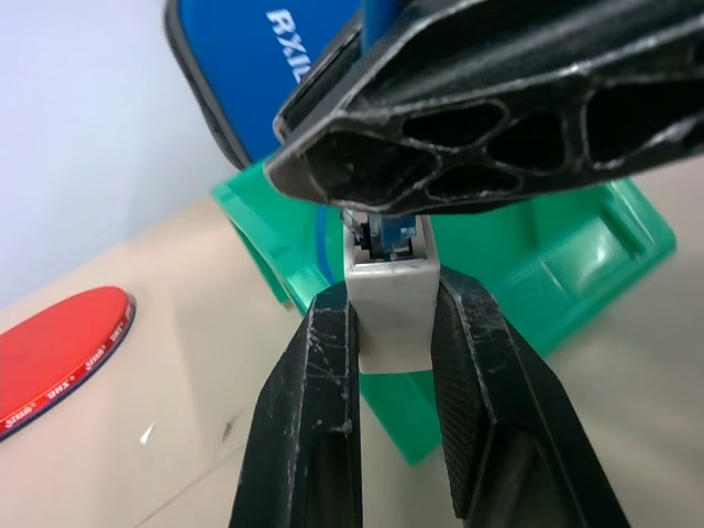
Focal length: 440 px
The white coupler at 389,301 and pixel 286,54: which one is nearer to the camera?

The white coupler at 389,301

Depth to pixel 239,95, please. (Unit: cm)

35.4 cm

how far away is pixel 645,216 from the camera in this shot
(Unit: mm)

152 mm

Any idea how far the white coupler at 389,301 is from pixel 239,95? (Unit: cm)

32.4 cm

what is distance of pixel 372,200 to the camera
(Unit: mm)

63 mm

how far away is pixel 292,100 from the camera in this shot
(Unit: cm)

7.7 cm

